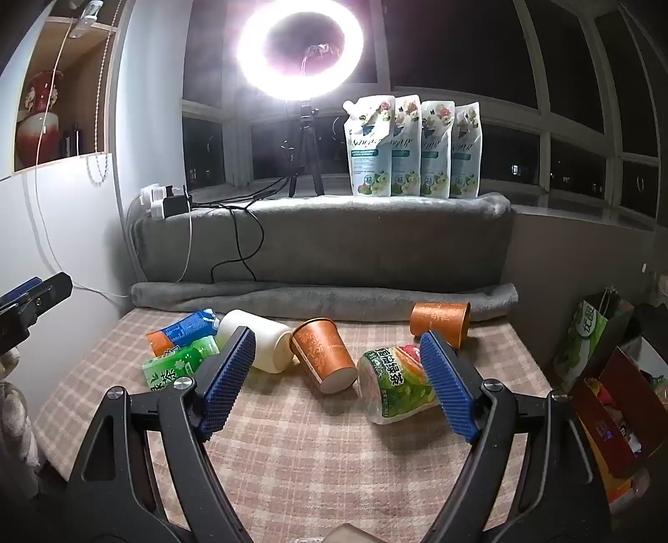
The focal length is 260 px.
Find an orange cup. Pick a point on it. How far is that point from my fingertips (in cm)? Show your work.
Where the fingertips would meet: pixel (338, 335), depth ≈ 12.9 cm
Orange cup: pixel (323, 359), depth ≈ 27.7 cm
Ahead = object depth − fingertip depth = 27.7 − 12.9 = 14.8 cm
Right of the fingertips ≈ -1.5 cm
Down from the fingertips ≈ 7.2 cm
Distance = √(ahead² + right² + down²) = √(14.8² + (-1.5)² + 7.2²) = 16.5 cm
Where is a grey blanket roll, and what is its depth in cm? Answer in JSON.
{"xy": [325, 299], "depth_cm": 43.0}
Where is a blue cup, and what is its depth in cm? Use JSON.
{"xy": [183, 330], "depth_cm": 31.8}
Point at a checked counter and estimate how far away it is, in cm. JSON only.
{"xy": [317, 451], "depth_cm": 21.0}
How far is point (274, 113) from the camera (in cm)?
101.3
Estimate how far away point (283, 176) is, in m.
1.173
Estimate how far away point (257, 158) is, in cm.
114.3
